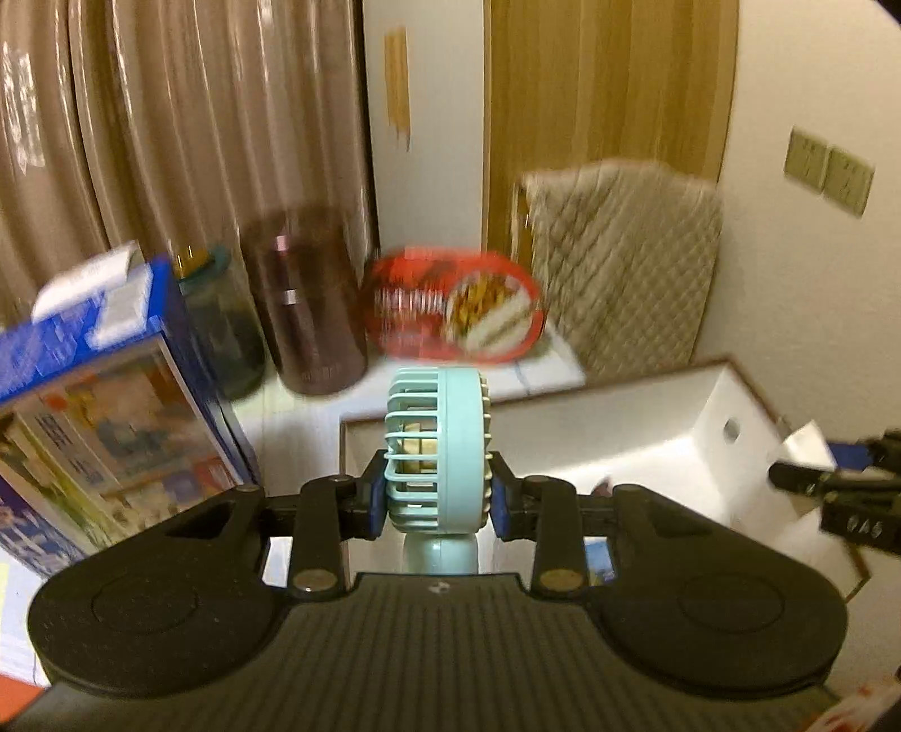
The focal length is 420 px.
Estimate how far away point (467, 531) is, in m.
0.124
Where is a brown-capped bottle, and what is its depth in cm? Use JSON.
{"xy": [302, 275], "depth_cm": 37.8}
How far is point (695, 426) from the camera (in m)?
0.375
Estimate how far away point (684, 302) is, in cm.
65.3
